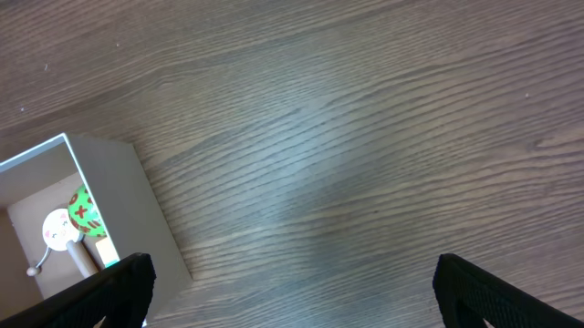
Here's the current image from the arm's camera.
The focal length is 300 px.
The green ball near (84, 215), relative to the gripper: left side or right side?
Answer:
left
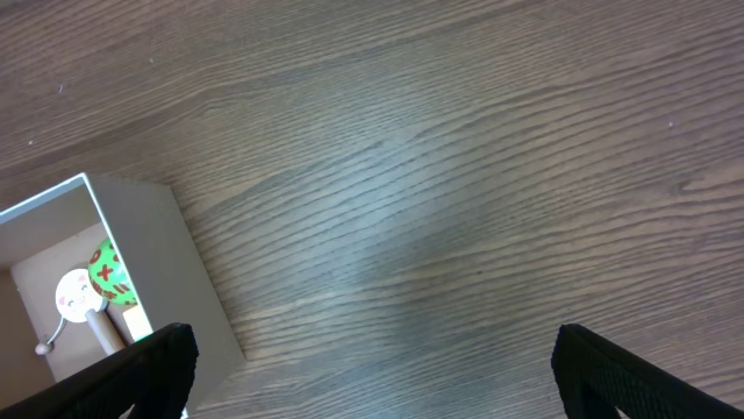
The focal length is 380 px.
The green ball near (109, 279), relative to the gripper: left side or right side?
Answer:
left
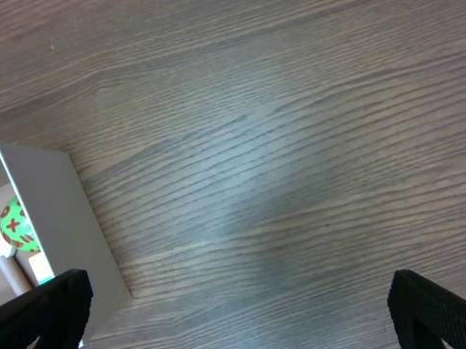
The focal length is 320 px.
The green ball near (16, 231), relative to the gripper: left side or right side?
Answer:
left
